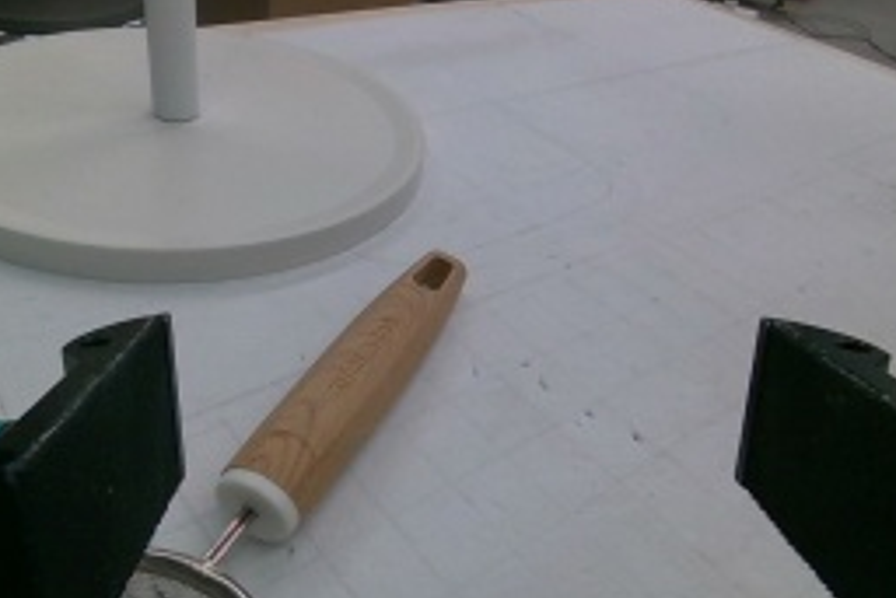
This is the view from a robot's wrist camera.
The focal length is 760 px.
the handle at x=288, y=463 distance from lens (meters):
0.170
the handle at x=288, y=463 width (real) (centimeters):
2.2
